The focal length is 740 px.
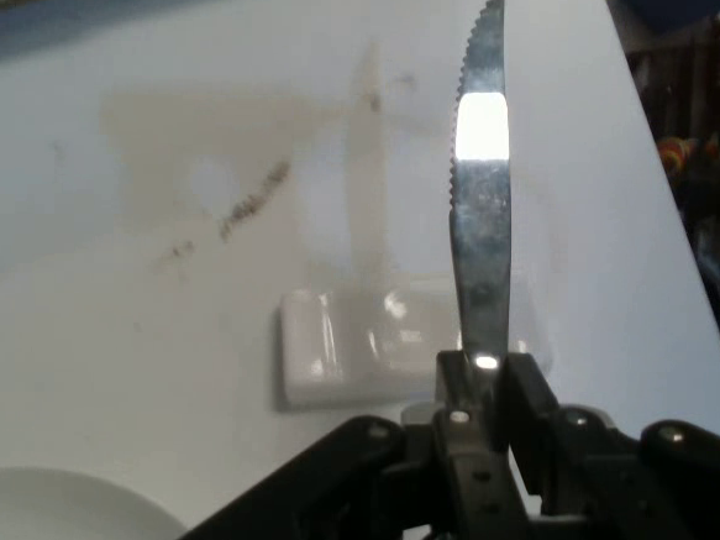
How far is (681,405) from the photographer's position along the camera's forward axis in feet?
1.007

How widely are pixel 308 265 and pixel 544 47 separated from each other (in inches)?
6.53

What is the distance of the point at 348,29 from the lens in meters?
0.371

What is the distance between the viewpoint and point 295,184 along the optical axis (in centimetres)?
33.4

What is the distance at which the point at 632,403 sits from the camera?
1.003 feet

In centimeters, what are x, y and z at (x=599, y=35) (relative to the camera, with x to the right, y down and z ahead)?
(12.0, -11.8, 37.9)

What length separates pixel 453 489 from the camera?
110 mm

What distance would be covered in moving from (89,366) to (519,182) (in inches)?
7.93

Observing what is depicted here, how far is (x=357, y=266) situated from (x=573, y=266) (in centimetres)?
9.4

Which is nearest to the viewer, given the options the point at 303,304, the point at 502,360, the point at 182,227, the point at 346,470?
the point at 346,470

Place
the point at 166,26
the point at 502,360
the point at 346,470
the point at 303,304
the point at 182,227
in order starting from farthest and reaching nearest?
the point at 166,26 → the point at 182,227 → the point at 303,304 → the point at 502,360 → the point at 346,470

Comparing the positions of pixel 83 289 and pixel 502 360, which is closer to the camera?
pixel 502 360

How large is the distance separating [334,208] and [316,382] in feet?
0.279

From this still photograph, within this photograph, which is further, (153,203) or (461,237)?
(153,203)

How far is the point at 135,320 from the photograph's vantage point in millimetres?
305

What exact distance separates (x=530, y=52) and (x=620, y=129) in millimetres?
58

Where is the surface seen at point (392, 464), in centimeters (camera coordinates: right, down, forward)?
(0.6, 3.4, 13.2)

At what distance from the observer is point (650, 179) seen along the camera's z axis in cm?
34.8

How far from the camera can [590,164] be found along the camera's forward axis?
13.72 inches

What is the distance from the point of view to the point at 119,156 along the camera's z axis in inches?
13.14

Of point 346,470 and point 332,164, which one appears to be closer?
point 346,470

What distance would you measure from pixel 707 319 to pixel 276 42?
0.234 metres

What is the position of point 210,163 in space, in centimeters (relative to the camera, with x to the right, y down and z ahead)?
(-6.7, -4.8, 33.5)
